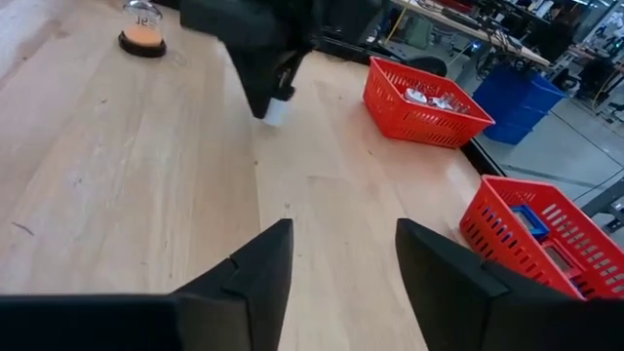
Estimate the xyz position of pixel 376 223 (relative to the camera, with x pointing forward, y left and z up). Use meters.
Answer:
(0.277, -0.054, -0.041)

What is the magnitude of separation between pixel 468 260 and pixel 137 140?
25.0 centimetres

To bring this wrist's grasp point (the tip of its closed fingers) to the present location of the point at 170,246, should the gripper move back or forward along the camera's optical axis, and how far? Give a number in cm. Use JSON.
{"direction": "forward", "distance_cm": 8.4}

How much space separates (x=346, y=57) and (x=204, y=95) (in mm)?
307

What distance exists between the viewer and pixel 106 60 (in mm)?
304

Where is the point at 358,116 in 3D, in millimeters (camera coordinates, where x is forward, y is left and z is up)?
(411, -57, 78)

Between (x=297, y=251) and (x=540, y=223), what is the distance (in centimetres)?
24.2

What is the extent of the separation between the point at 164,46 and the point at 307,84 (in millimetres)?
177

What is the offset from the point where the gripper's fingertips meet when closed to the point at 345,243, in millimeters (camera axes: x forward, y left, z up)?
(138, -14, -33)

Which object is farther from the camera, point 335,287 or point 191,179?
point 191,179

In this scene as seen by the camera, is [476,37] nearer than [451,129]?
No

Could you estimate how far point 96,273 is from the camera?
167mm

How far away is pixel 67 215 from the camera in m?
0.183

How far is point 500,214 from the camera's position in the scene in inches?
10.34

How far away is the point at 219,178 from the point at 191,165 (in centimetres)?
2.5

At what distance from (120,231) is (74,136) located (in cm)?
9.3

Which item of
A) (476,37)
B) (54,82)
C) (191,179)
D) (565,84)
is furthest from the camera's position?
(565,84)

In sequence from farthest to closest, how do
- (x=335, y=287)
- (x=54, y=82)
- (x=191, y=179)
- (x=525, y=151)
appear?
1. (x=525, y=151)
2. (x=54, y=82)
3. (x=191, y=179)
4. (x=335, y=287)

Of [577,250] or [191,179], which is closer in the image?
[191,179]

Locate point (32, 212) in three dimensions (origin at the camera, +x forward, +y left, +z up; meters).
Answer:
(0.178, 0.160, -0.020)

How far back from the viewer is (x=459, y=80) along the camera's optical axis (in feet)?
8.898

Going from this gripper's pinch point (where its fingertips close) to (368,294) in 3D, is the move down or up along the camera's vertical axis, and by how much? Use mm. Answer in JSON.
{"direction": "down", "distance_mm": 64}

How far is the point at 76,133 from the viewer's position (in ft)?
0.752

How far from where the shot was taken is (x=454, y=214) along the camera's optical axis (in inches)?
12.91

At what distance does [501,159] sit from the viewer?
2590 mm

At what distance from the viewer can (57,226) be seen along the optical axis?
177mm

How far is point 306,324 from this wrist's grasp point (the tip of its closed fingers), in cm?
10.8
